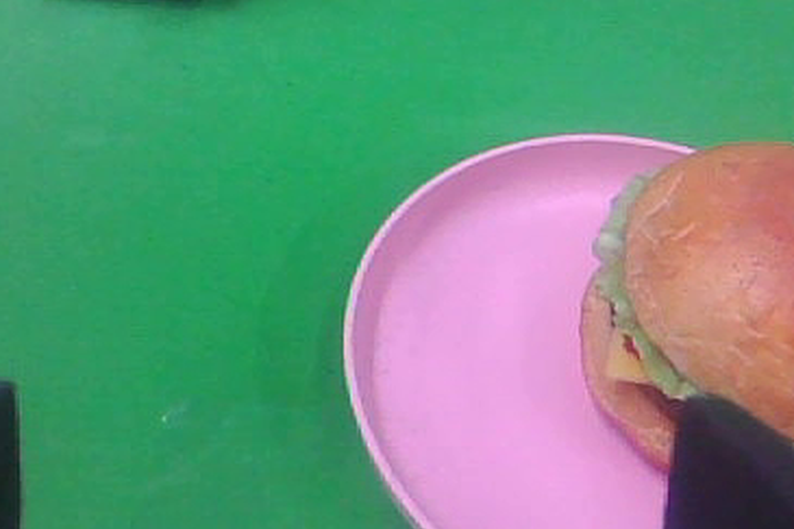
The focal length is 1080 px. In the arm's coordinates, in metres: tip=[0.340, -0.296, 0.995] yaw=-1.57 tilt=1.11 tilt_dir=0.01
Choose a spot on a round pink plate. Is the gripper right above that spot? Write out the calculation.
Round pink plate: at (466, 353)
Where the gripper would land: below the picture
Gap right in the picture: about 0.041 m
Gap up in the picture: about 0.168 m
Picture right, in the arm's axes = (cos(yaw), sin(yaw)) = (cos(-1.57), sin(-1.57)) = (0.001, -1.000)
Picture up, in the arm's axes = (-sin(yaw), cos(yaw)) = (1.000, 0.001)
Move = gap right * picture right + gap up * picture up = 0.041 * (0.001, -1.000) + 0.168 * (1.000, 0.001) = (0.168, -0.041) m
Target = tip + move = (0.340, -0.296) + (0.168, -0.041) = (0.508, -0.337) m
Distance to move = sqrt(0.168^2 + (-0.041)^2) = 0.173 m
Lined up (within 0.02 m)? 0.173 >= 0.02, so no
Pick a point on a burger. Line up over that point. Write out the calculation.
Burger: at (782, 273)
Where the gripper would land: below the picture
Gap right in the picture: about 0.121 m
Gap up in the picture: about 0.131 m
Picture right, in the arm's axes = (cos(yaw), sin(yaw)) = (cos(-1.57), sin(-1.57)) = (0.001, -1.000)
Picture up, in the arm's axes = (-sin(yaw), cos(yaw)) = (1.000, 0.001)
Move = gap right * picture right + gap up * picture up = 0.121 * (0.001, -1.000) + 0.131 * (1.000, 0.001) = (0.131, -0.121) m
Target = tip + move = (0.340, -0.296) + (0.131, -0.121) = (0.471, -0.417) m
Distance to move = sqrt(0.131^2 + (-0.121)^2) = 0.178 m
Lined up before moving (within 0.02 m)? 0.178 >= 0.02, so no
